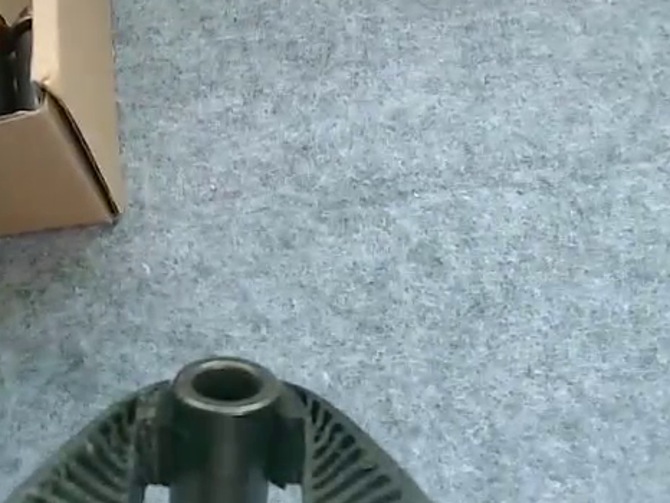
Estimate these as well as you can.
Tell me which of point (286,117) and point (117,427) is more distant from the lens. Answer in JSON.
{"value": "point (286,117)"}
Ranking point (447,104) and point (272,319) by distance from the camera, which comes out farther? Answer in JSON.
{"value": "point (447,104)"}
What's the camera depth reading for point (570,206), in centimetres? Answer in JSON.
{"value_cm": 21.5}
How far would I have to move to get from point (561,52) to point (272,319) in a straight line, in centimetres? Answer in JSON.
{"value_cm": 14.4}
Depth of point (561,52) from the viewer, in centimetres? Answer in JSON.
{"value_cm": 24.2}
